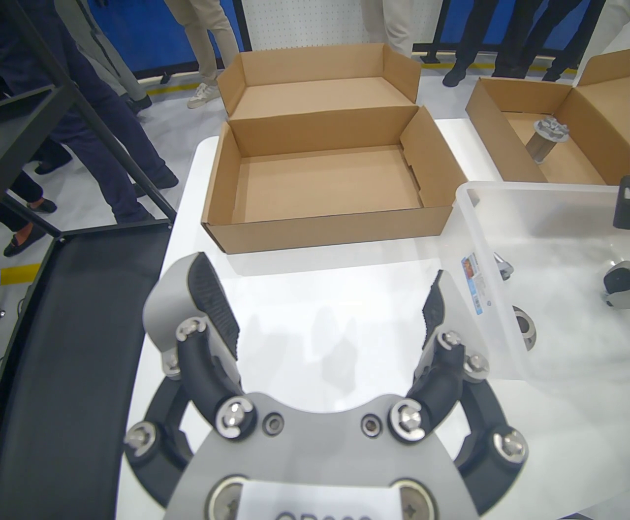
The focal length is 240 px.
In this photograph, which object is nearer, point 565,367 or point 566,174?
point 565,367

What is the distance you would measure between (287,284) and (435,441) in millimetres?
248

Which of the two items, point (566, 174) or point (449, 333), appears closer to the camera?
point (449, 333)

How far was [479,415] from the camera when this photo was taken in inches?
2.93

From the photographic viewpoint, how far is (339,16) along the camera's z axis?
1431 millimetres

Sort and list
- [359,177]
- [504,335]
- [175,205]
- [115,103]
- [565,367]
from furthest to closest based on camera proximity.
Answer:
[175,205] → [115,103] → [359,177] → [565,367] → [504,335]

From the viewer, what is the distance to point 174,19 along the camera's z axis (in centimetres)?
134.2

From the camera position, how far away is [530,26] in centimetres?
120.2

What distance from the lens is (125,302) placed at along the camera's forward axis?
17.81 inches

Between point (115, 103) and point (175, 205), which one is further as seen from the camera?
point (175, 205)

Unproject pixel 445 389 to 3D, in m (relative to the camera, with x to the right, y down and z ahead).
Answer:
(0.039, 0.038, 0.069)

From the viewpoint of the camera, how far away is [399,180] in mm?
376

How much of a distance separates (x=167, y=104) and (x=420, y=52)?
1.955 m

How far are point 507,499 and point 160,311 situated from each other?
333mm

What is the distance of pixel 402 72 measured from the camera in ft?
1.343

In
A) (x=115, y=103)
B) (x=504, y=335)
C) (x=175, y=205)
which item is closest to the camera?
(x=504, y=335)

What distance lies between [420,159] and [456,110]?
151.8 centimetres

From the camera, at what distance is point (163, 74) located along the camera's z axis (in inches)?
62.11

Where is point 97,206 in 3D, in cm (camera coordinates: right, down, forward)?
(-108.5, -27.6, 112.1)

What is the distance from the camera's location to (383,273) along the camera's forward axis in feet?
0.979

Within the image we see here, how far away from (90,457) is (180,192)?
42.70 inches

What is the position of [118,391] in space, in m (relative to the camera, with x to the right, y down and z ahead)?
(-0.319, 0.212, 0.363)

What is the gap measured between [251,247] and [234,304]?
7.5 cm
